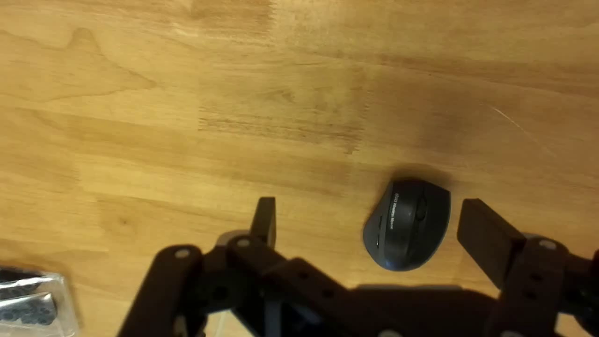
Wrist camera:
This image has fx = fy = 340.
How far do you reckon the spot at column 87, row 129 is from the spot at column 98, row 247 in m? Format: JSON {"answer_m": 0.138}
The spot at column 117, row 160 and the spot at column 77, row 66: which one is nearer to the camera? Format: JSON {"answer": "spot at column 77, row 66"}
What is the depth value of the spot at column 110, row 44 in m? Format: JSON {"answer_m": 0.258}
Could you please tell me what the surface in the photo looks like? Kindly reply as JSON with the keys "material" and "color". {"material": "wood", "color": "light yellowish brown"}
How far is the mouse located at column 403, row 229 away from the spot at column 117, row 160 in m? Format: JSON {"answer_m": 0.260}
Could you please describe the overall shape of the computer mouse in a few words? Rounded and contoured, tapering at one end
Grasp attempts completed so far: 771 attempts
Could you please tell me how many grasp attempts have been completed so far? So far, 771 grasp attempts have been completed.
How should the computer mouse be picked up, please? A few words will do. Grip it gently by its sides
